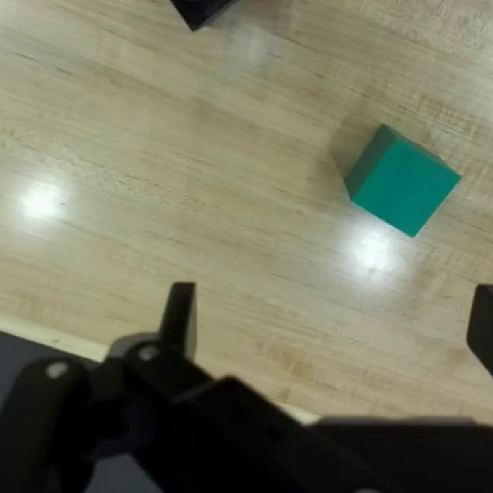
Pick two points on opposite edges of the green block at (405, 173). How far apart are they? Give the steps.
Real size ≈ 4.5 cm
Opposite edges: (376, 216), (422, 148)
Apparent size = sqrt((422 - 376)^2 + (216 - 148)^2) = 82 px
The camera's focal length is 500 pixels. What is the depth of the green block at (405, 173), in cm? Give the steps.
Distance = focal length * real size / apparent size = 500 * 4.5 / 82 = 27.4 cm
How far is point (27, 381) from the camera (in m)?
0.102
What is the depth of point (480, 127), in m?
0.313
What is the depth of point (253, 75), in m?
0.305
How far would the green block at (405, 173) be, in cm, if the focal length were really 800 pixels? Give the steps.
Distance = focal length * real size / apparent size = 800 * 4.5 / 82 = 43.9 cm
